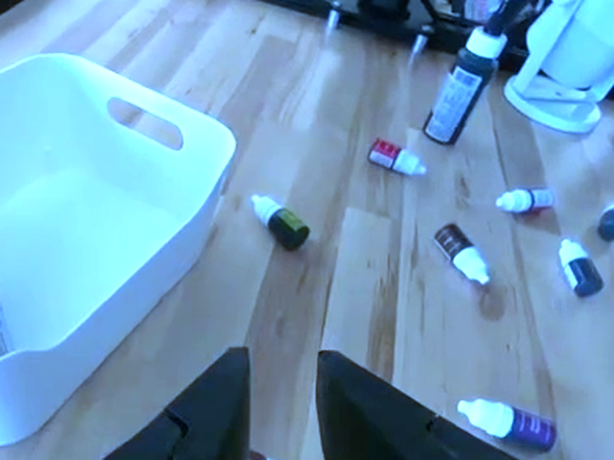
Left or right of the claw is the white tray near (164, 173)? left
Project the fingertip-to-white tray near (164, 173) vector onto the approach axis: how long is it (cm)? 23.4 cm
